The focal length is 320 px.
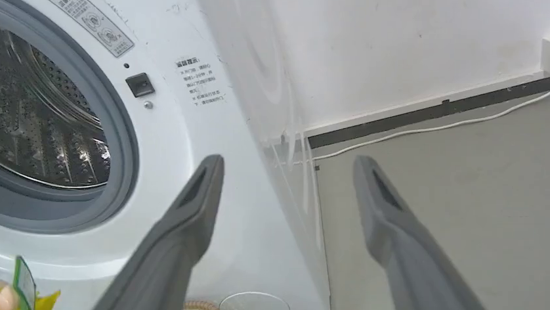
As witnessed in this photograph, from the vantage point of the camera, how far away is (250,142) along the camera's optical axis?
1.101ft

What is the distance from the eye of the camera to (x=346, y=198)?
78.5cm

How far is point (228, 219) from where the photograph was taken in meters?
0.401

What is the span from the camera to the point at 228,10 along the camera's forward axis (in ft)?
1.094

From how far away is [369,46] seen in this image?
0.800 m

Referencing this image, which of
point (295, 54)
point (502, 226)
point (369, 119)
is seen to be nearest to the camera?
point (502, 226)

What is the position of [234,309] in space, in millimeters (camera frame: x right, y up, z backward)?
(-65, -245, -519)

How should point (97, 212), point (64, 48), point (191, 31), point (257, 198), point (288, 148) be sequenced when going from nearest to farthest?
point (191, 31) → point (64, 48) → point (257, 198) → point (97, 212) → point (288, 148)

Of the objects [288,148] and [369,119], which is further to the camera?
[369,119]

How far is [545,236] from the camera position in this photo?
1.831 ft

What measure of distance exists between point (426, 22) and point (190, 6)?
0.694 meters

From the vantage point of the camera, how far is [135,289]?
6.6 centimetres

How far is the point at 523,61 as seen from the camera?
80.9 centimetres

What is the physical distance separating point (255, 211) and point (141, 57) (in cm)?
21.0

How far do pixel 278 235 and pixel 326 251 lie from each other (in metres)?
0.307

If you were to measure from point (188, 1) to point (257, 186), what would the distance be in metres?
0.201

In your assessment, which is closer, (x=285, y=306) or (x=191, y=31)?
(x=191, y=31)

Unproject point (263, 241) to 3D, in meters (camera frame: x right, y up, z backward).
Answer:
(-0.016, -0.112, -0.423)

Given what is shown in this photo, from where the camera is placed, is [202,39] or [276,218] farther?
[276,218]

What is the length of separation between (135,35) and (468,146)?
795 millimetres

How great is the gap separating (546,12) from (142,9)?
0.939m

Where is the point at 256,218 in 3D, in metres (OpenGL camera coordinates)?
(-0.024, -0.077, -0.398)

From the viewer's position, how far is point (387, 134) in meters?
0.922
